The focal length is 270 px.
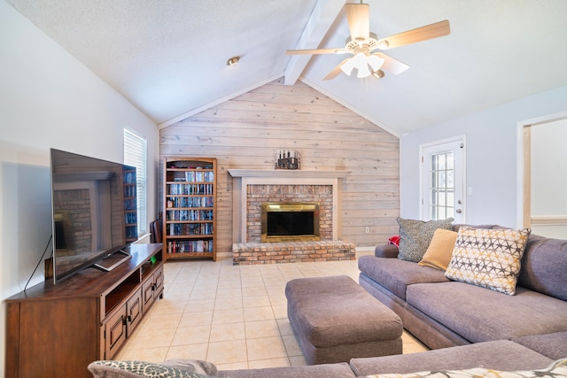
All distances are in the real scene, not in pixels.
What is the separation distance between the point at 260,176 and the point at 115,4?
3.17 m

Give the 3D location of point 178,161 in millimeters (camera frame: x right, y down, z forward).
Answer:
(-1809, -473, 4656)

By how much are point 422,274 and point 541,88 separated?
8.57 feet

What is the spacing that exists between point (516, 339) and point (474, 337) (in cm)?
22

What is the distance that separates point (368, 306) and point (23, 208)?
2326mm

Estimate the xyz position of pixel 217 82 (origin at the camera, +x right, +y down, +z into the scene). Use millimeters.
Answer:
(-970, -1563, 3973)

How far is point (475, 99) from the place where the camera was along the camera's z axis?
3.63 metres

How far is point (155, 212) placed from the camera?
4531 mm

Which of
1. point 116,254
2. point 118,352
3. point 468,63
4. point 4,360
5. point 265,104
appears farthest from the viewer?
point 265,104

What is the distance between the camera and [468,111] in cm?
392

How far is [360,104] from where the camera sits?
16.6 ft

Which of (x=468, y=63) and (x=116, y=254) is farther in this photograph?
(x=468, y=63)

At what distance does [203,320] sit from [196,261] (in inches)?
86.4

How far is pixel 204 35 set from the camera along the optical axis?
263 centimetres

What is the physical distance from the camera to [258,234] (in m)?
4.80

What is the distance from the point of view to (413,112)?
181 inches

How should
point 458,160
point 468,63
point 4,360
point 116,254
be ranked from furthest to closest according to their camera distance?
point 458,160 > point 468,63 > point 116,254 > point 4,360

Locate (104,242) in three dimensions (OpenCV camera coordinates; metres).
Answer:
(-1.49, 0.44, 2.24)

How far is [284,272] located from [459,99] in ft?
11.4

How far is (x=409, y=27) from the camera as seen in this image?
9.75ft

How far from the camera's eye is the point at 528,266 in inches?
77.5

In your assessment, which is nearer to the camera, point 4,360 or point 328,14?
point 4,360

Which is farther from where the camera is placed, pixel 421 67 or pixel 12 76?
pixel 421 67
